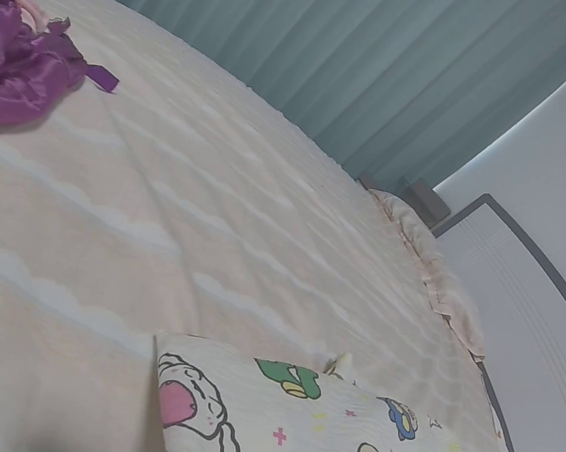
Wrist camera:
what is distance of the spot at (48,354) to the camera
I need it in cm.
9.6cm
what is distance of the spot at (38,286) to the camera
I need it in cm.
11.4cm
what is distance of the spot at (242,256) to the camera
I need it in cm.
26.7cm
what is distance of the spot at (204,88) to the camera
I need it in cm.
62.6cm
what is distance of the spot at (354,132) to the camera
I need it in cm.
163.2cm
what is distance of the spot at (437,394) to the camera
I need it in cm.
45.6cm
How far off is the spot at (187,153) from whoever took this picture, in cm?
33.4cm
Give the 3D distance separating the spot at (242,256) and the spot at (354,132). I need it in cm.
150.7cm
